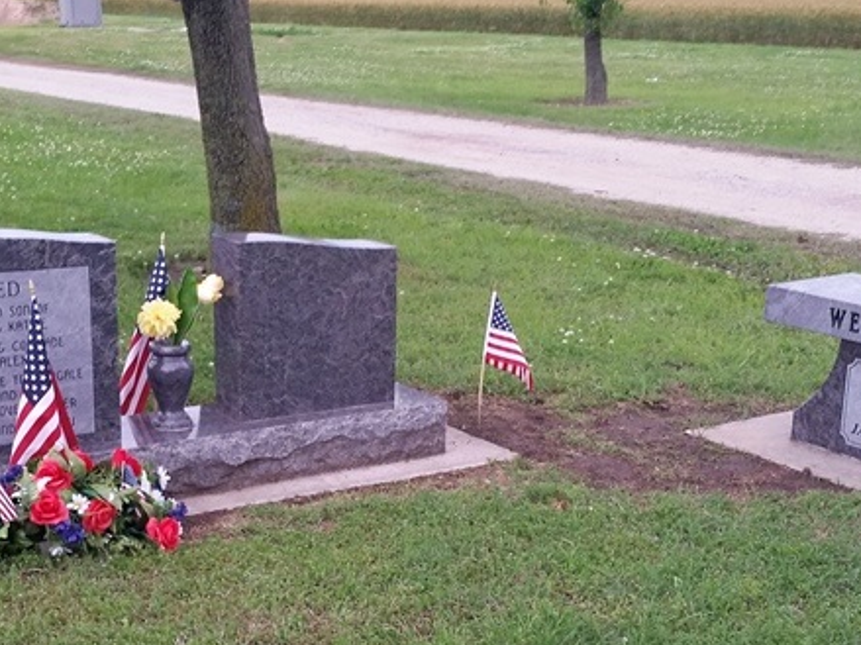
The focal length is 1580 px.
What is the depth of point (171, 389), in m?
6.74
